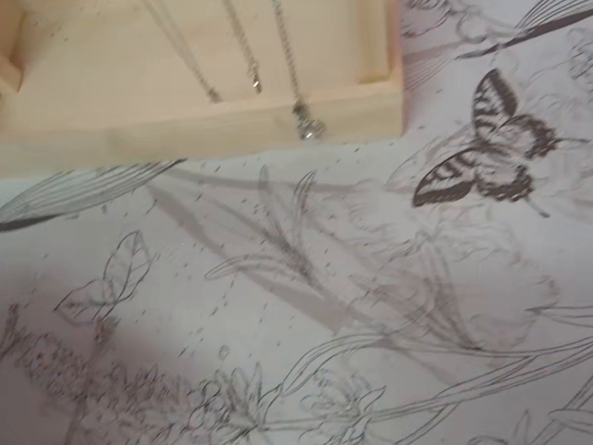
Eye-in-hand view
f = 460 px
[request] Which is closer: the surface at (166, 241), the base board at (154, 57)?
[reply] the surface at (166, 241)
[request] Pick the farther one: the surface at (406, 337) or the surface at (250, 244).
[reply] the surface at (250, 244)
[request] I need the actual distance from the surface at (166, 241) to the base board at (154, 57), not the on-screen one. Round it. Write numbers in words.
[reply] fourteen centimetres
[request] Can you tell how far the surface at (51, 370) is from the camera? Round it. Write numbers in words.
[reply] twenty-six centimetres
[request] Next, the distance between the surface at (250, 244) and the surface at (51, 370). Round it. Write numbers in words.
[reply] thirteen centimetres
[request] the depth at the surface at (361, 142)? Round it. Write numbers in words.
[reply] twenty-eight centimetres
